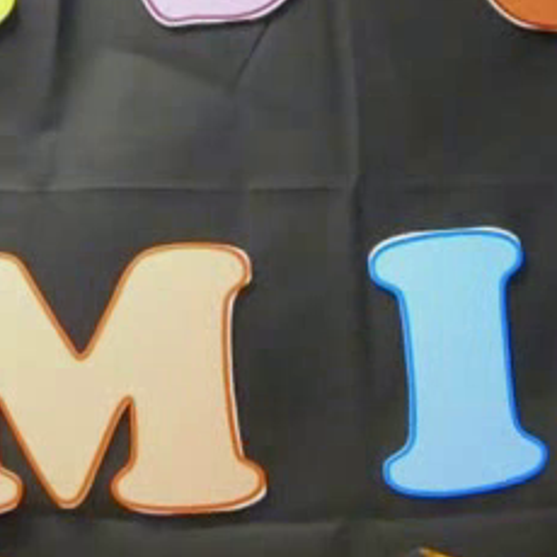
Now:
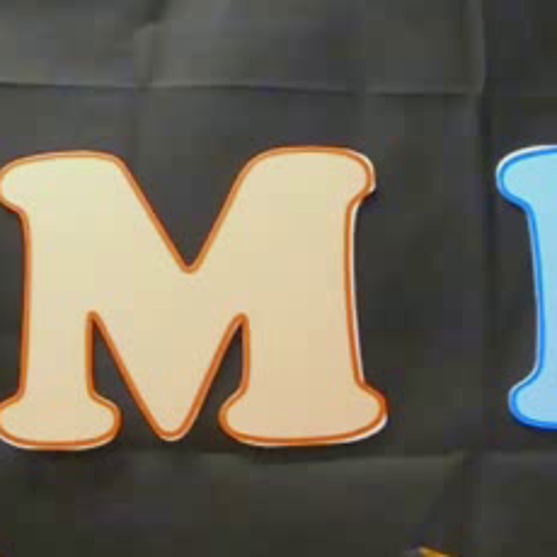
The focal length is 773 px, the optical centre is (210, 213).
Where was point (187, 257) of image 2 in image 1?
[79, 346]
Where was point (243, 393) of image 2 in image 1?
[132, 466]
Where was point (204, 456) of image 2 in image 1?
[101, 522]
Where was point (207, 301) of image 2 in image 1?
[97, 385]
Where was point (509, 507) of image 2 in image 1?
out of view
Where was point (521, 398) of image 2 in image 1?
[396, 469]
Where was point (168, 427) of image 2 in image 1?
[65, 496]
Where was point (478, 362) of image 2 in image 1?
[354, 435]
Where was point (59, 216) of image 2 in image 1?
out of view
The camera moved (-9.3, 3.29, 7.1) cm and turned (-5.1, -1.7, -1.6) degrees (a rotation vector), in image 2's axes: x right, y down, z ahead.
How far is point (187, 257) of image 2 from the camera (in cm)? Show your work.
In image 1: (79, 346)
Lens distortion: too large to triangulate
Depth by eye ≈ 71.2 cm
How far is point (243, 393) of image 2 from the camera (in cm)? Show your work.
In image 1: (132, 466)
Lens distortion: too large to triangulate
Depth by eye ≈ 68.4 cm
